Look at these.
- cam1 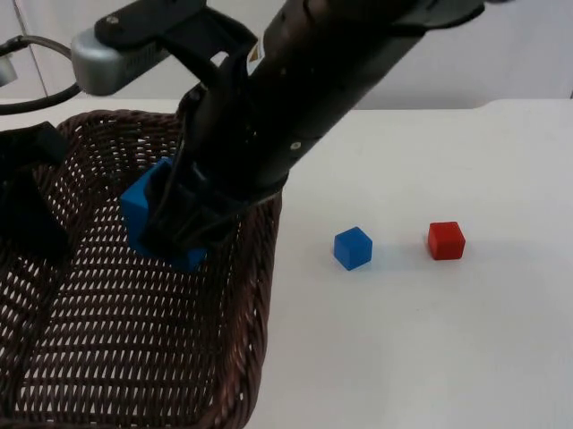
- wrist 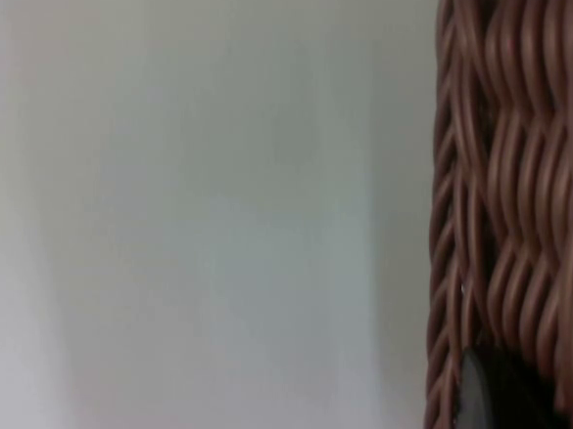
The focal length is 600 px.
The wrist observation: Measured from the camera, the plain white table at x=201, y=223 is twenty-two centimetres away.
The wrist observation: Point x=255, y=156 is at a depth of twenty-two centimetres.
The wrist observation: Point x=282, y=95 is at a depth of twenty-two centimetres.
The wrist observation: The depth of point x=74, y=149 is twenty centimetres.
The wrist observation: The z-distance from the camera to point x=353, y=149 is twenty-four centimetres.
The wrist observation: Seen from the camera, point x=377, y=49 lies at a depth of twenty-three centimetres.
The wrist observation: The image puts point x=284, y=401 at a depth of twenty-five centimetres.
